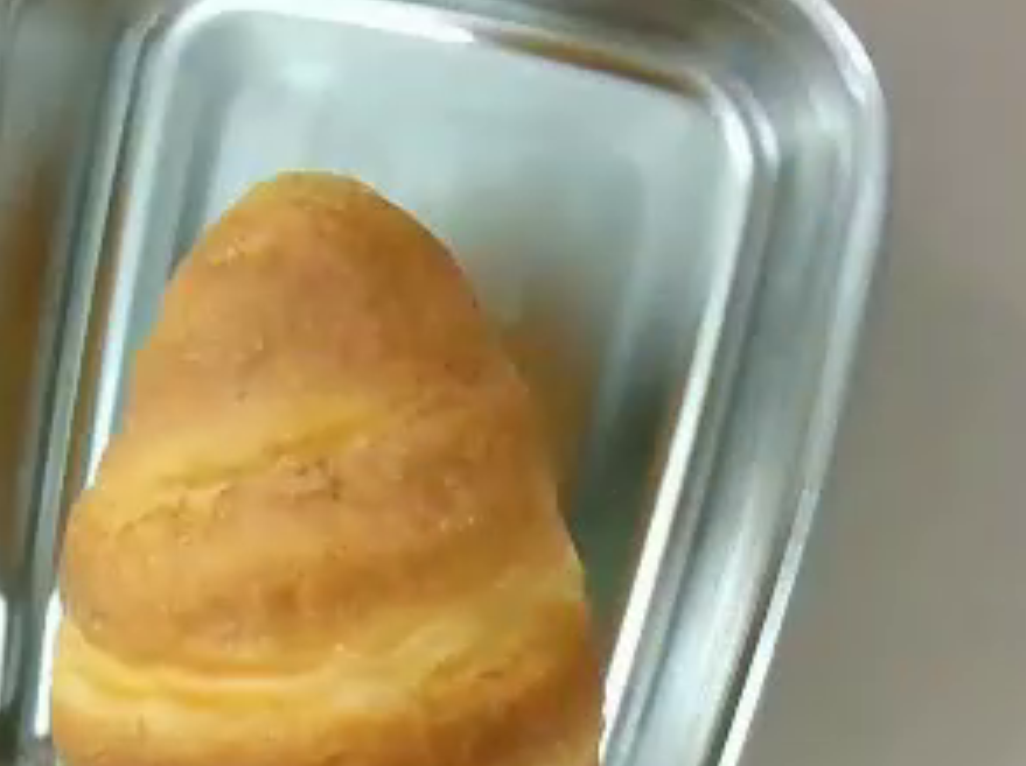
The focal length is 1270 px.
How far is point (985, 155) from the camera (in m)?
0.181
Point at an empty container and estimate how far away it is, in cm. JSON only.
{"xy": [267, 85], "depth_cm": 19.5}
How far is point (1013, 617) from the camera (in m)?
0.195
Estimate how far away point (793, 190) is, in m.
0.167
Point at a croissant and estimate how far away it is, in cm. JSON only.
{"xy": [327, 648], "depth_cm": 10.2}
